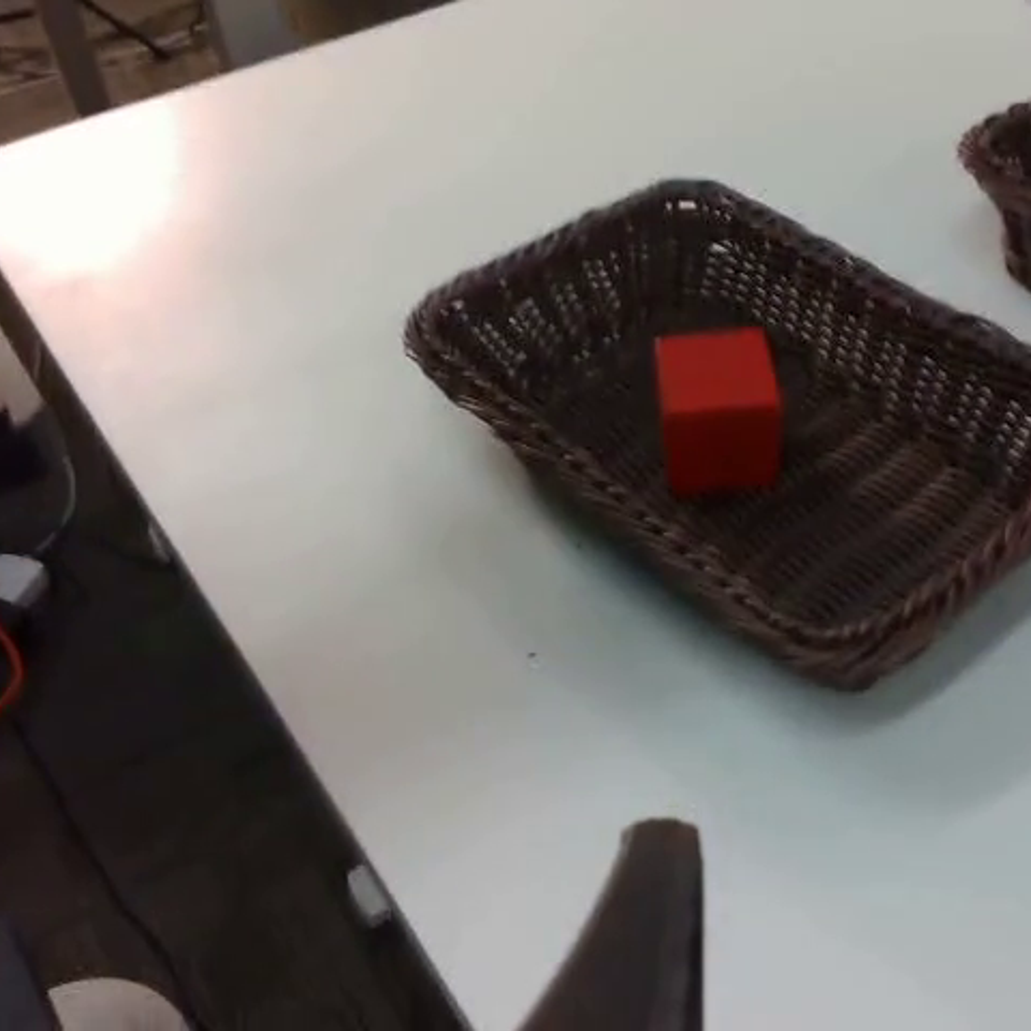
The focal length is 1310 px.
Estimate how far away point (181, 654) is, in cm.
155.3
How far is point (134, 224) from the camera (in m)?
0.766
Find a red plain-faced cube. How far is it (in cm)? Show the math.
Pixel: (718, 385)
Opposite edges: (712, 331), (729, 491)
Apparent span = √((729 - 712)² + (491 - 331)²) = 161 px
Actual span ≈ 7.0 cm
Depth = focal length × actual span / apparent span = 1310 × 7.0 / 161 = 57.0 cm
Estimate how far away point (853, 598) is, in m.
0.529
